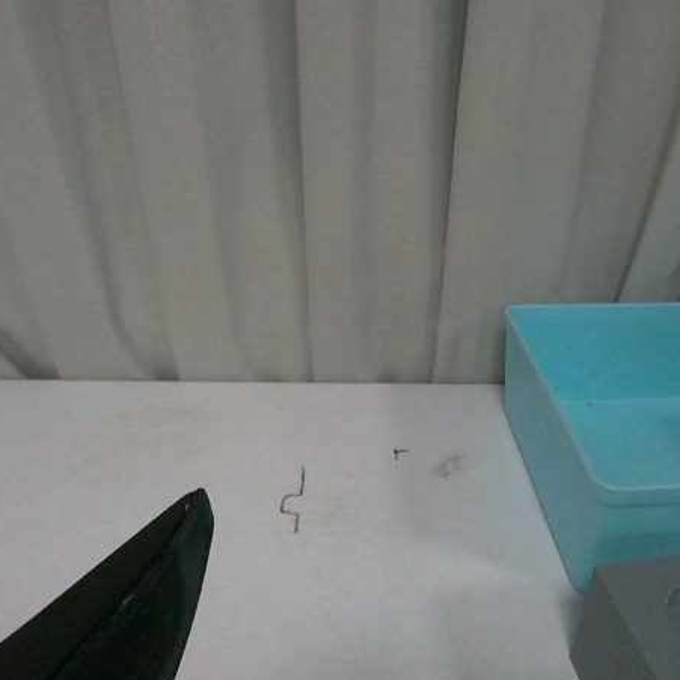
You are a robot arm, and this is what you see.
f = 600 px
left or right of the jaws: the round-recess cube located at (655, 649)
right

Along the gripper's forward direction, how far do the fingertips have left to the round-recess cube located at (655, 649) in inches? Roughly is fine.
4

